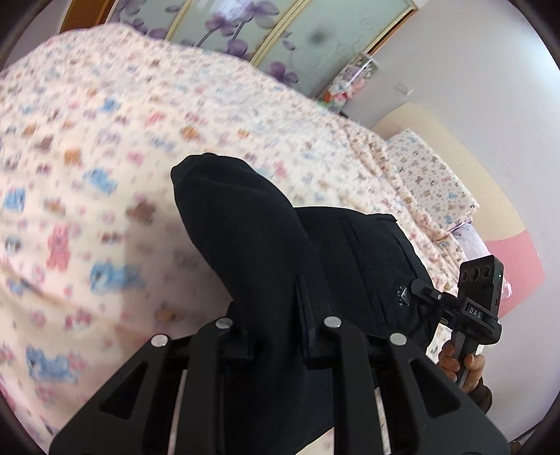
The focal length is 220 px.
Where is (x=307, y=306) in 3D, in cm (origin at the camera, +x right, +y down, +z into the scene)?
(1.2, 3.4, 9.3)

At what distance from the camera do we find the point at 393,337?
0.067 metres

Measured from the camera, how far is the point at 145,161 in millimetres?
240

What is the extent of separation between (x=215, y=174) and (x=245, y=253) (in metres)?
0.062

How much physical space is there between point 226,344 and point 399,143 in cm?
131.5

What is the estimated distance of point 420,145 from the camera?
95.5cm

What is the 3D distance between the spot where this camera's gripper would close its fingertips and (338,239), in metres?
0.102

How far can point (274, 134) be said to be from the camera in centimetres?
52.1

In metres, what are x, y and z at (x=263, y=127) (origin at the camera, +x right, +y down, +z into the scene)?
(-0.042, -0.265, 0.515)

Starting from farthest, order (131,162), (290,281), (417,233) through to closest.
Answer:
(417,233)
(131,162)
(290,281)

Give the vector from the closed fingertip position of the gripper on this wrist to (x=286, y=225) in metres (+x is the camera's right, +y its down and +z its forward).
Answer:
(0.005, -0.038, 0.006)

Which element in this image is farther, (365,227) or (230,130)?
(230,130)

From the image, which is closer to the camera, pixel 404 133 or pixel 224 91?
pixel 224 91

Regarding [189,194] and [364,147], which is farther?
[364,147]

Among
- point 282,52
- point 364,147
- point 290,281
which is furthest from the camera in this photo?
point 282,52

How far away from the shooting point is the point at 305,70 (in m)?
1.639

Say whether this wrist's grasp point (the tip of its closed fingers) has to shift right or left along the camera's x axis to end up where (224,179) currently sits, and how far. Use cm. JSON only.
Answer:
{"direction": "left", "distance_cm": 3.6}

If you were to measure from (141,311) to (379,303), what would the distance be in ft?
0.705

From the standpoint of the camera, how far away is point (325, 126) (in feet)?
2.971

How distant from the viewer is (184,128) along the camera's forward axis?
319mm

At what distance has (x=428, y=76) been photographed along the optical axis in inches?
41.41

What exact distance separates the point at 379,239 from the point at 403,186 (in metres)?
0.830

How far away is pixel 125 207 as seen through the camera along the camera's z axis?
192mm

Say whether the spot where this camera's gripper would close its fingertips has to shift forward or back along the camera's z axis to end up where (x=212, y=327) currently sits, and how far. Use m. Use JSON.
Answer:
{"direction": "back", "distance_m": 0.053}

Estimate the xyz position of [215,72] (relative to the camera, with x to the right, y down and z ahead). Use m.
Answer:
(-0.248, -0.610, 0.646)

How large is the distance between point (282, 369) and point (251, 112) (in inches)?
23.89

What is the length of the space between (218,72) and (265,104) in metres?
0.265
